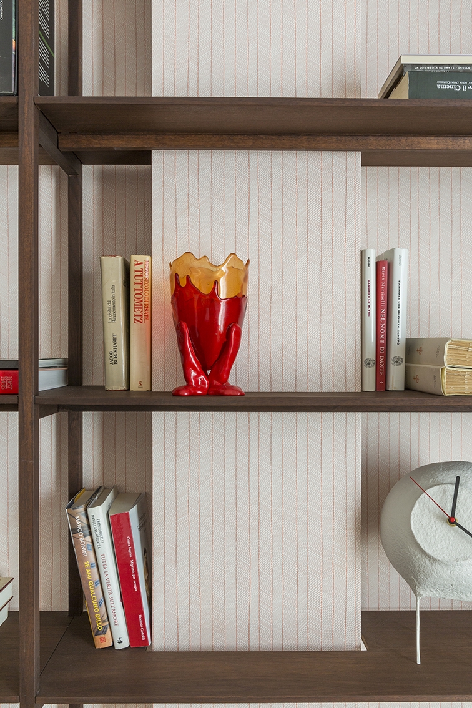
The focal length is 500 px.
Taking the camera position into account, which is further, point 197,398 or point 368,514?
point 368,514

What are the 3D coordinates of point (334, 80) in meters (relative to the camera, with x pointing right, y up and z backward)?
(0.20, 0.55, -1.01)

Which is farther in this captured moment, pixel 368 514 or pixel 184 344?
pixel 368 514

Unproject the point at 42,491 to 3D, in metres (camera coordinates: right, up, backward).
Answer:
(-0.44, -0.31, -1.15)

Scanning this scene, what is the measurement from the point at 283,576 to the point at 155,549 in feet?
0.86

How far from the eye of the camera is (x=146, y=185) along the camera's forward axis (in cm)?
115

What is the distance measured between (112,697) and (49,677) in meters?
0.13

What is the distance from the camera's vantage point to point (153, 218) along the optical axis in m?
1.01

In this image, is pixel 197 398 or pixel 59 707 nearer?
pixel 197 398

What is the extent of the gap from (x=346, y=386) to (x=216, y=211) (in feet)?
1.45

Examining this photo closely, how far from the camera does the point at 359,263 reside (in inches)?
40.5

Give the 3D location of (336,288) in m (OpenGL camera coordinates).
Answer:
(0.20, 0.13, -1.02)

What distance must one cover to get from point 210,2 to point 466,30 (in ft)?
2.00

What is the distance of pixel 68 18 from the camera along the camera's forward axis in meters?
1.09

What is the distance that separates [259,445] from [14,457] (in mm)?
568

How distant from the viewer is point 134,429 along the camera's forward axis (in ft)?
3.79

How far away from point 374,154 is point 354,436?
0.58 metres

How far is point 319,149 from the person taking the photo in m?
0.99

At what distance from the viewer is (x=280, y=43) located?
1.01 metres

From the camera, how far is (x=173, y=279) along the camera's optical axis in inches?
36.0

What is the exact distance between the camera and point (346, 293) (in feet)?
3.36
